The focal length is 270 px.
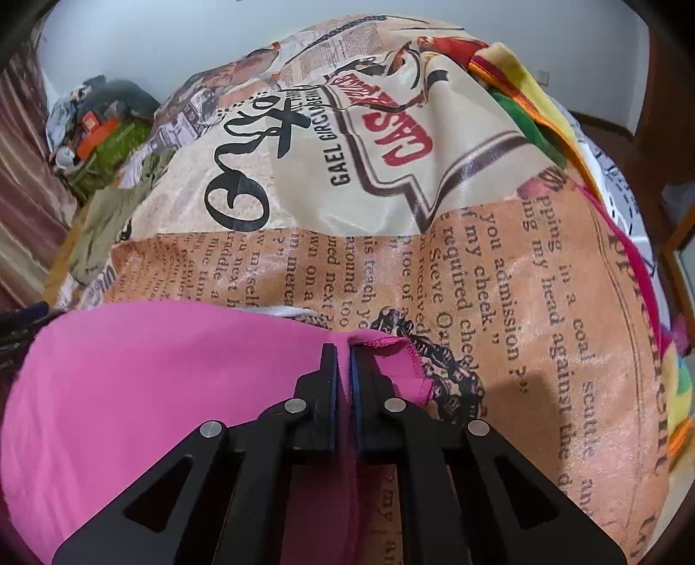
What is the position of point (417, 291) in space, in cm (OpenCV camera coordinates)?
(4.0, 0.1, 13.6)

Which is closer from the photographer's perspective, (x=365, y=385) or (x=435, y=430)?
(x=435, y=430)

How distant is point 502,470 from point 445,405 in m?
0.059

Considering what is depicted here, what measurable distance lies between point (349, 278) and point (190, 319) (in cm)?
9.0

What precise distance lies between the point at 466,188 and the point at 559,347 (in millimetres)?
88

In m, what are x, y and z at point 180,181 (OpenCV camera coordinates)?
(-0.129, -0.087, 0.176)

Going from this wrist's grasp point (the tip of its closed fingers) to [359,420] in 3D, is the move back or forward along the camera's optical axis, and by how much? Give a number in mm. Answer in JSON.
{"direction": "back", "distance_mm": 55}

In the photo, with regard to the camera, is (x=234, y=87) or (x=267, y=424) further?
(x=234, y=87)

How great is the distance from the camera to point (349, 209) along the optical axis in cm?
16.2

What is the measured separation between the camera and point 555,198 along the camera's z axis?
0.308 ft

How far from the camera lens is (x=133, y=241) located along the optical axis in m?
0.182

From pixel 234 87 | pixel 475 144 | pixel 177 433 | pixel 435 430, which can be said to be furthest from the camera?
pixel 234 87

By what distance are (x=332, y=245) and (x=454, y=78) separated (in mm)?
146

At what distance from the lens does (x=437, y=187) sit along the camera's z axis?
0.455 ft

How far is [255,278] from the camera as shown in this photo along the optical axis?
149 millimetres

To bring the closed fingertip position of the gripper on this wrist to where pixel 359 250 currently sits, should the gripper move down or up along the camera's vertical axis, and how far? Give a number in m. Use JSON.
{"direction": "up", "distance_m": 0.059}

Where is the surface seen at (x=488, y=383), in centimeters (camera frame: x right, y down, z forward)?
(6.5, 4.2, 10.0)

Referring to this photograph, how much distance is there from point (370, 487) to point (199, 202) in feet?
0.657

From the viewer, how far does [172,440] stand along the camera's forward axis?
0.278 feet

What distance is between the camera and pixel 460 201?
12.0 cm

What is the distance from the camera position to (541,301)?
9.5 centimetres

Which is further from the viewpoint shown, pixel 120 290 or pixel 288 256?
pixel 120 290

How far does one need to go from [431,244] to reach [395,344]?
0.182 feet

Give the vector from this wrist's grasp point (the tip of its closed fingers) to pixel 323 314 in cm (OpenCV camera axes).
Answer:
(-1.0, -2.2, 1.9)

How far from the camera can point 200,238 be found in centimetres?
16.0

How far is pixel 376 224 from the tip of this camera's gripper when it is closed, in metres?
0.082

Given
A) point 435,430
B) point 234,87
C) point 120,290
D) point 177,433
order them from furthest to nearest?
point 234,87, point 120,290, point 177,433, point 435,430
